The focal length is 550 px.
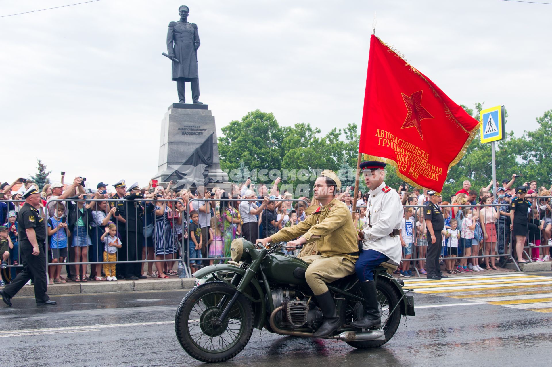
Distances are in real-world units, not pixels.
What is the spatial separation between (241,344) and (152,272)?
6.78m

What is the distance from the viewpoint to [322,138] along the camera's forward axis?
74.6m

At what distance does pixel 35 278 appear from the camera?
8734mm

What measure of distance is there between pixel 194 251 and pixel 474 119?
632cm

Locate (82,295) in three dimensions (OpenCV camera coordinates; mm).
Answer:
(-3444, 2000, 9836)

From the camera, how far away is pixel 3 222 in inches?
417

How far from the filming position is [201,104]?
75.9ft

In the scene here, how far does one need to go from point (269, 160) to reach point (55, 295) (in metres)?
67.1

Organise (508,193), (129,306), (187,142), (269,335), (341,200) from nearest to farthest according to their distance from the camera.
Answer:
(269,335) → (129,306) → (341,200) → (508,193) → (187,142)

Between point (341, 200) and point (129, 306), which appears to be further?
point (341, 200)

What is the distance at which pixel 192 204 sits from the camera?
1160 centimetres

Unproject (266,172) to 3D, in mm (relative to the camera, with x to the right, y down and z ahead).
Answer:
(-1219, -1388, 72125)

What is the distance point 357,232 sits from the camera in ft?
19.5

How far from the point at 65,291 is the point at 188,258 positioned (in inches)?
96.1

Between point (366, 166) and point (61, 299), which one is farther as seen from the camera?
point (61, 299)

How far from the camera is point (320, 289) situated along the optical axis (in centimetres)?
535

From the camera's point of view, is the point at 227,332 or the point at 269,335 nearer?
the point at 227,332

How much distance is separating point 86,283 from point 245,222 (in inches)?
136

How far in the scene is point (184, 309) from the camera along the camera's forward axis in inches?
197

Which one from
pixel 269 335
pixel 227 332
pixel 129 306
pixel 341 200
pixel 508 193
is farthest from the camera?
pixel 508 193

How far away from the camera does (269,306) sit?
5.32 m

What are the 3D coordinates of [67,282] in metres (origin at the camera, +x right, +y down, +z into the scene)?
(-3.98, 1.88, 10.55)

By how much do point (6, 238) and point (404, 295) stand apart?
755 cm
